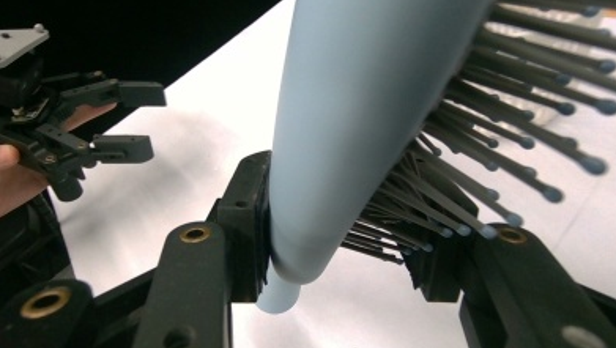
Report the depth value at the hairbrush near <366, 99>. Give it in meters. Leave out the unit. 0.049
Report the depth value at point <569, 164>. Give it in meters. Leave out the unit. 0.231
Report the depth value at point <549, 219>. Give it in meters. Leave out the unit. 0.212
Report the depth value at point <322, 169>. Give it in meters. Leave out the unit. 0.061
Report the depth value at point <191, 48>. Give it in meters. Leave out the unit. 1.082
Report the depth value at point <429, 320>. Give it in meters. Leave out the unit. 0.199
